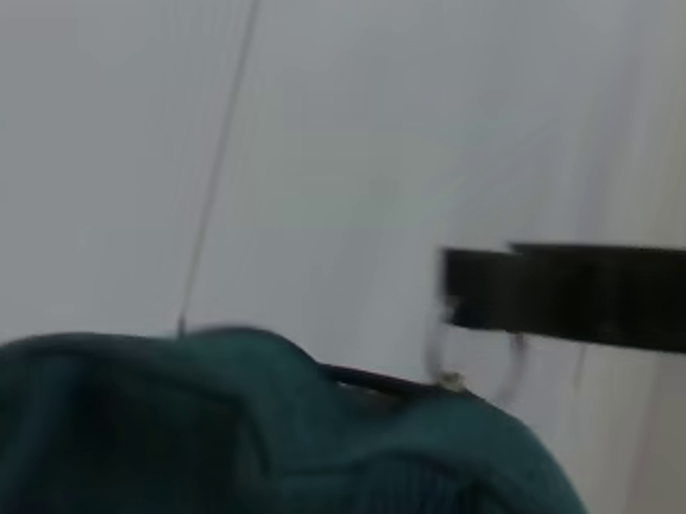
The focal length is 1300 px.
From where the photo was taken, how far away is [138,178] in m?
0.596

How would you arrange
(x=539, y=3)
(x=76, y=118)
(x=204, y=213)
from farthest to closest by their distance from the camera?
(x=539, y=3), (x=204, y=213), (x=76, y=118)

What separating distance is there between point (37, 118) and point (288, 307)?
25.8 cm

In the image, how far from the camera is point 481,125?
927 millimetres

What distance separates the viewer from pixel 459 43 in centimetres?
86.3

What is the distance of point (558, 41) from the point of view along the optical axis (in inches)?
40.03

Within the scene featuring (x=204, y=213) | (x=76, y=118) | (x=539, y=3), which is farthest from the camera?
(x=539, y=3)

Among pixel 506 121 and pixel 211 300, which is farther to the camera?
pixel 506 121

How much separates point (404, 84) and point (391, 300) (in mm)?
152

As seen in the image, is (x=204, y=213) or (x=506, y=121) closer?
(x=204, y=213)

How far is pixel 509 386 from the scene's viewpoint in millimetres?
1113

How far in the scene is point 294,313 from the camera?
76.2 cm

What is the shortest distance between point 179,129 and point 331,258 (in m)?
0.194

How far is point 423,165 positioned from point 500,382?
0.963 feet

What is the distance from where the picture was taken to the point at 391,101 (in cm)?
79.8

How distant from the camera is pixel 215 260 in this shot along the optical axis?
672 millimetres

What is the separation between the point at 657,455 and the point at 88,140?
3.728 feet

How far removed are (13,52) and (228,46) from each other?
0.487ft

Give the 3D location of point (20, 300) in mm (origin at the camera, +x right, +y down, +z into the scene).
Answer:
(-137, 19, 548)

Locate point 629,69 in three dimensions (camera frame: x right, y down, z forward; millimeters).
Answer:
(257, -170, 1191)

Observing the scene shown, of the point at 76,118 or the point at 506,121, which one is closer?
the point at 76,118

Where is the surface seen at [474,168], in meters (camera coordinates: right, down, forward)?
(0.094, -0.064, 0.939)

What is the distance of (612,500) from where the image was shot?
151.1cm
